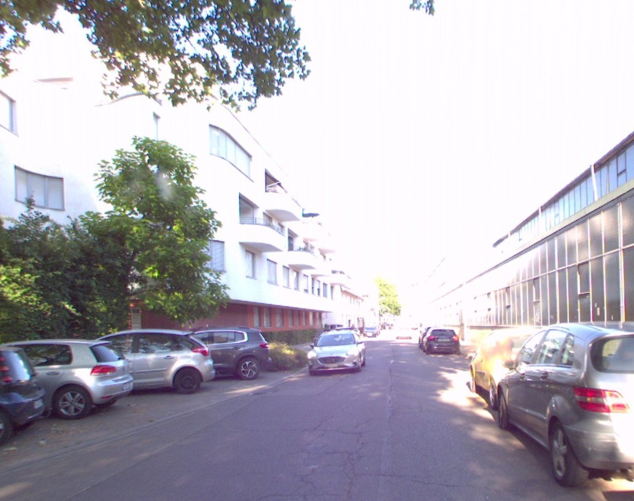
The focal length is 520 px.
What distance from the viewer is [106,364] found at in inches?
398

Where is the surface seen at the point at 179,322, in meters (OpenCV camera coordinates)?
(-5.46, 2.95, 21.31)

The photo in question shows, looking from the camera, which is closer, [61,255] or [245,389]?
[245,389]

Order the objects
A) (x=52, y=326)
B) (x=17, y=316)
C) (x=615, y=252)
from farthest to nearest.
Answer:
(x=52, y=326), (x=17, y=316), (x=615, y=252)

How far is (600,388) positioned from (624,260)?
9.52 m

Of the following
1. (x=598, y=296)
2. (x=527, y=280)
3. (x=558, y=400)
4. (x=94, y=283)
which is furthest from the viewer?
(x=527, y=280)

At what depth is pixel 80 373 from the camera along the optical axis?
32.7ft

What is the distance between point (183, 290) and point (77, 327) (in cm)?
440

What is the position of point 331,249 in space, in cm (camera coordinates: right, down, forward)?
(169, 11, 5252)

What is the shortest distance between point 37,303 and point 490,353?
1323cm

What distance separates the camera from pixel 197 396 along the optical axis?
1322 centimetres

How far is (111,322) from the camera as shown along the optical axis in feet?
63.2

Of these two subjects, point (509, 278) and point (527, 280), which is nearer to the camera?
point (527, 280)

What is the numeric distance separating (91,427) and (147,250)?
12.0 meters

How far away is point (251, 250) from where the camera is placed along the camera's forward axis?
3158cm

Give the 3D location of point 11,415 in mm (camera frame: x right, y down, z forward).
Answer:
(-4393, 2400, 7671)

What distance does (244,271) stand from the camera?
2987 cm

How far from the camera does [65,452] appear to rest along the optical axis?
24.0 ft

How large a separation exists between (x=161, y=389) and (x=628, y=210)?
1216 cm

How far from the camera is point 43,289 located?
16.5 meters

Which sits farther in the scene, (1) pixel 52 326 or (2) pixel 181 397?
(1) pixel 52 326

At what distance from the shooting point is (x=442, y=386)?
12400 millimetres

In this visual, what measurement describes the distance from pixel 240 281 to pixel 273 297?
6631mm
